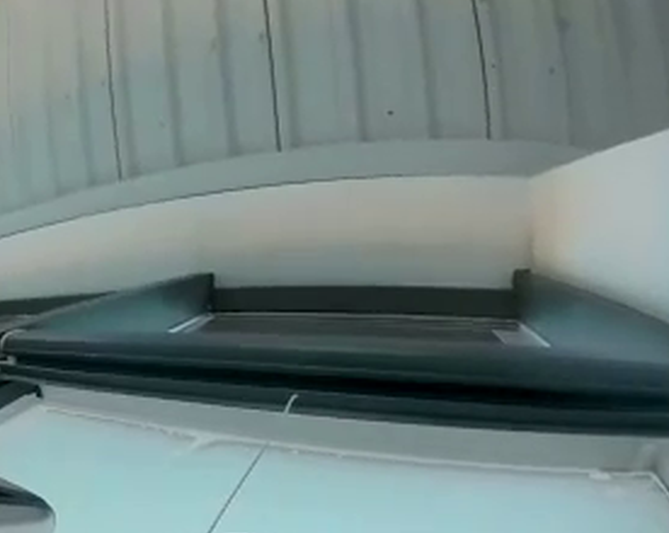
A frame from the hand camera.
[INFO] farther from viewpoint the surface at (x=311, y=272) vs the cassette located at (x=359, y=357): The surface at (x=311, y=272).
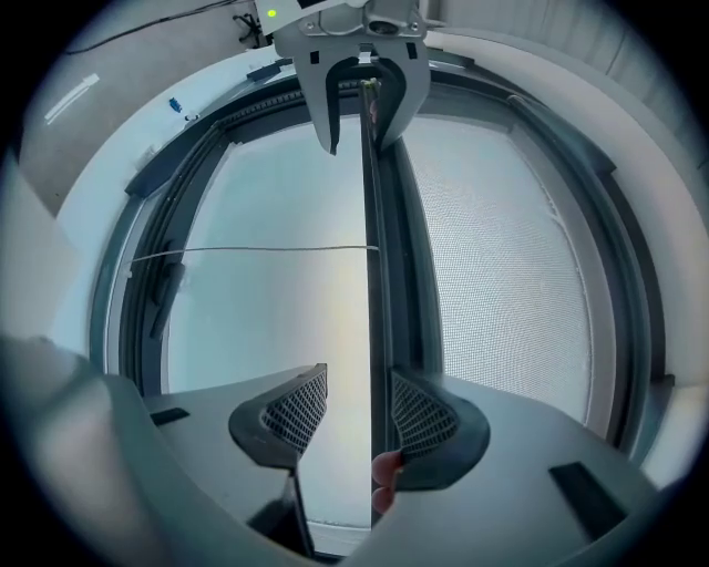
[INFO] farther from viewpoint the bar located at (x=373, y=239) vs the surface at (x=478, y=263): The surface at (x=478, y=263).
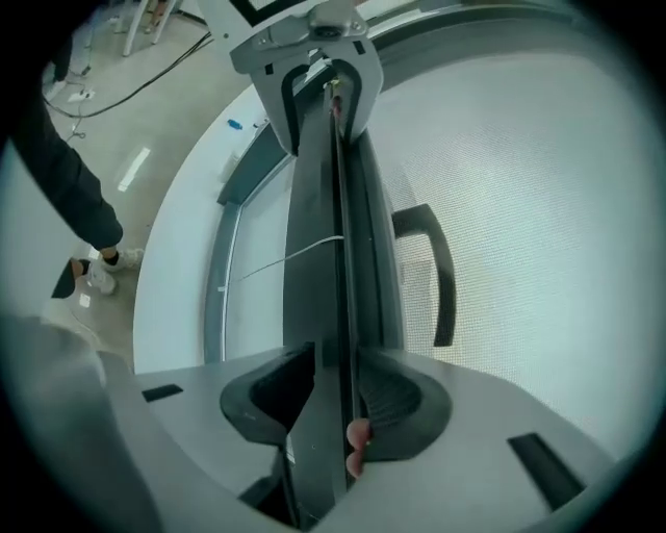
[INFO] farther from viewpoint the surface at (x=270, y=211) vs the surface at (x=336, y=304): The surface at (x=270, y=211).
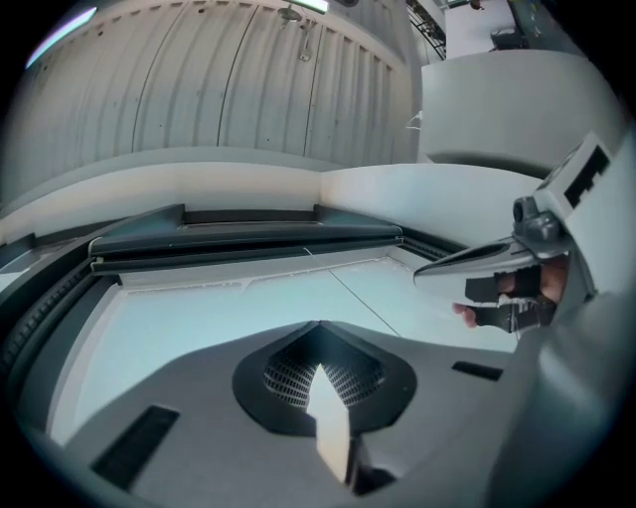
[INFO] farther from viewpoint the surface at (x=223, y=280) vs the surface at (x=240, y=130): The surface at (x=240, y=130).
